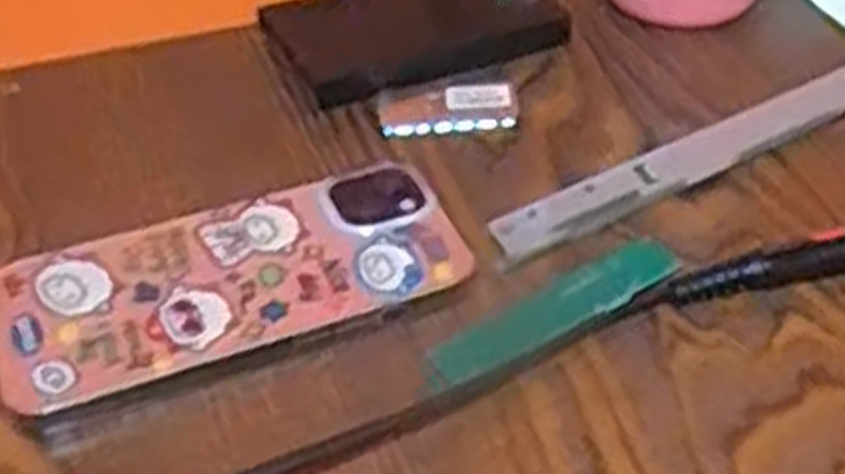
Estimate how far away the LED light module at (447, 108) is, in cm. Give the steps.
Opposite edges: (378, 115), (518, 104)
True size ≈ 5.5 cm
Size in pixels = √((518 − 378)² + (115 − 104)²) = 140 px
Focal length ≈ 1310 px
Distance = focal length × true size ÷ size in pixels = 1310 × 5.5 ÷ 140 = 51.5 cm
